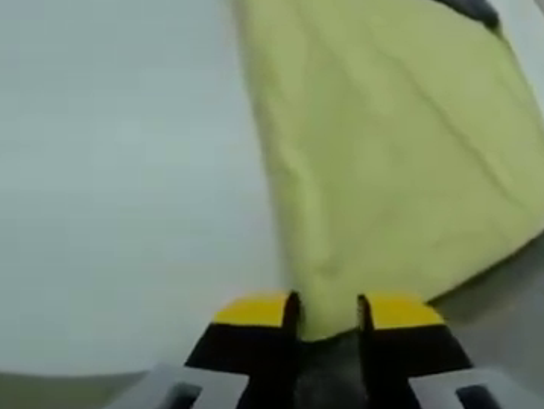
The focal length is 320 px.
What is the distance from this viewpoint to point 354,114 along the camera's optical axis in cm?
16.4

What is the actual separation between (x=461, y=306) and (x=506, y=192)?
0.334ft

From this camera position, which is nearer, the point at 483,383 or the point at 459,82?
the point at 483,383

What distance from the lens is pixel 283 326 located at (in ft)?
0.312

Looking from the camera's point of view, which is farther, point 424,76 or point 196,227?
point 424,76

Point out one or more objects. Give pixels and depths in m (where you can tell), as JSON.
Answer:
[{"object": "yellow-green sheet", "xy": [388, 136], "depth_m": 0.169}, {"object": "white table", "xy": [38, 104]}]

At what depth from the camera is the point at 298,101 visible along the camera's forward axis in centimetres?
15.3

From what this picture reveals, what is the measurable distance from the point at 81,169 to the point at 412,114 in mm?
184

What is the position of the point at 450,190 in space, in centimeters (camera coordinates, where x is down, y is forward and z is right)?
(-0.6, 17.7, 10.9)

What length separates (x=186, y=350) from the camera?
0.365 feet

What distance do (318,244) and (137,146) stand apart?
8.6 cm

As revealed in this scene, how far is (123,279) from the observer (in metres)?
0.111

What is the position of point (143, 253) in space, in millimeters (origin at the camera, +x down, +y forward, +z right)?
(19, 116, -49)

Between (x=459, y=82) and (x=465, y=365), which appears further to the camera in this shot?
(x=459, y=82)

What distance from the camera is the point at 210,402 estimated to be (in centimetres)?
6.9

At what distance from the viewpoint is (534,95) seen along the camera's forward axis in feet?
0.915

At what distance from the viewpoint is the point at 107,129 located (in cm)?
12.1

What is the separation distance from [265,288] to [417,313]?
0.059m
